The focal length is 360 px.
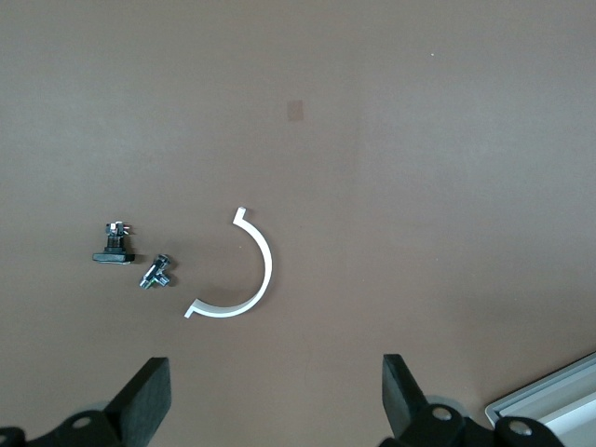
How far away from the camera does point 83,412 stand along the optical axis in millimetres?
107

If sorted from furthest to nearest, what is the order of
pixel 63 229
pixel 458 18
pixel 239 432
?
pixel 239 432 > pixel 63 229 > pixel 458 18

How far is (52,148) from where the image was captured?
21.49 inches

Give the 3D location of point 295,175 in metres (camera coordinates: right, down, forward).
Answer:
(-0.008, -0.078, 0.543)

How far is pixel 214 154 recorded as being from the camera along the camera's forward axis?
542mm

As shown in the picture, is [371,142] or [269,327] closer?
[371,142]

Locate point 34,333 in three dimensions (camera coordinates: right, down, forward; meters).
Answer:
(-0.434, 0.174, 0.584)

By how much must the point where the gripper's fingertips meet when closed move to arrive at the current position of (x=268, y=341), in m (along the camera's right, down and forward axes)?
(-0.041, 0.120, 0.413)

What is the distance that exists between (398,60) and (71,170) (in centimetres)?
51.7

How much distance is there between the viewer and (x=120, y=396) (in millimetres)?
118

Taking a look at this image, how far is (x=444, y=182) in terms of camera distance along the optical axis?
1.768ft

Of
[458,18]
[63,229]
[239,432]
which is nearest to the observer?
[458,18]

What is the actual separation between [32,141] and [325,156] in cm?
44.7

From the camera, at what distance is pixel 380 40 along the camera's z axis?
20.31 inches

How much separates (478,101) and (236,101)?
1.164ft

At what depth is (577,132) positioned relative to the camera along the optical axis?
1.722 feet

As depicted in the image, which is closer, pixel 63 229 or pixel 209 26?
pixel 209 26

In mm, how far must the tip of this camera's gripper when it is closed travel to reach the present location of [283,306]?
410

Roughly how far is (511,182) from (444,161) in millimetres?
106

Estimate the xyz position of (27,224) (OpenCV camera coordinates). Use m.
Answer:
(-0.429, -0.004, 0.561)

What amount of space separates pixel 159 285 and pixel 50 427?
1.042ft

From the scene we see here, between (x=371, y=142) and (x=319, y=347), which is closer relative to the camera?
(x=371, y=142)

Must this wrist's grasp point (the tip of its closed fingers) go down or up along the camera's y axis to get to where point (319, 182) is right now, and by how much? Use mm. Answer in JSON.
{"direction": "up", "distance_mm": 131}

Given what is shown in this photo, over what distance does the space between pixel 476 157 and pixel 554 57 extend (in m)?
0.17

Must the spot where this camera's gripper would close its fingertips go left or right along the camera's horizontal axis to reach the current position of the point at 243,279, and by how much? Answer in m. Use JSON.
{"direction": "left", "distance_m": 0.079}

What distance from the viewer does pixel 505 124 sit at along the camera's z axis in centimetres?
52.6

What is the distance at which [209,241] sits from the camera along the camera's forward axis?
55.9 centimetres
